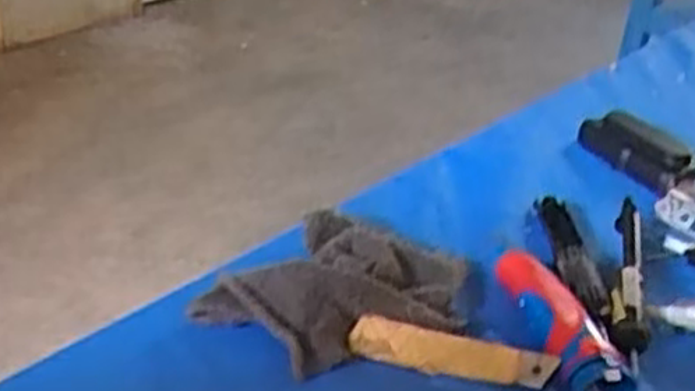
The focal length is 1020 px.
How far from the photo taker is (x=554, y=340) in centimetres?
53.9

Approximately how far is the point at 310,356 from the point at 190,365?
64 millimetres

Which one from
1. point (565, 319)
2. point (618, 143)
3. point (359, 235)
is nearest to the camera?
point (565, 319)

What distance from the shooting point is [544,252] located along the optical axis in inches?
26.28

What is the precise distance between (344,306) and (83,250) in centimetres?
134.0

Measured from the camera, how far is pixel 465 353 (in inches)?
21.46

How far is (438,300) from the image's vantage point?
58.1cm

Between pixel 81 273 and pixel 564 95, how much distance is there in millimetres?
1144

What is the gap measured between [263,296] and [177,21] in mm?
2284

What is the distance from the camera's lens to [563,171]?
76.5cm

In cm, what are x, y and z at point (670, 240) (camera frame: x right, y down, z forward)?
(21.2, 3.0, 66.7)

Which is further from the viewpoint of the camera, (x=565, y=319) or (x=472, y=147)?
(x=472, y=147)

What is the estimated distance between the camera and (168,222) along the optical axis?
1.89 meters

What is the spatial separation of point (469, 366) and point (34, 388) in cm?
22.5

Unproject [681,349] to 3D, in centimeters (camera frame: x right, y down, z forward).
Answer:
(18.9, 8.7, 57.6)

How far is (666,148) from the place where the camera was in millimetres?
745

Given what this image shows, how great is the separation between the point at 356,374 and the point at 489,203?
21.0 centimetres

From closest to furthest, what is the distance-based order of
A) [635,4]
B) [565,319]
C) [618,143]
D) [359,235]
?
[565,319], [359,235], [618,143], [635,4]

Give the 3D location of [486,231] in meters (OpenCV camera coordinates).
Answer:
(0.091, 0.023, 0.670)

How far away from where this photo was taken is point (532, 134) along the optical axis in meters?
0.80

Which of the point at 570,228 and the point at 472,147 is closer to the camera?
the point at 570,228

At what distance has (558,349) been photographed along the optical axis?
0.53 m

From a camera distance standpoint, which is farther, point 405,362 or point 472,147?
point 472,147
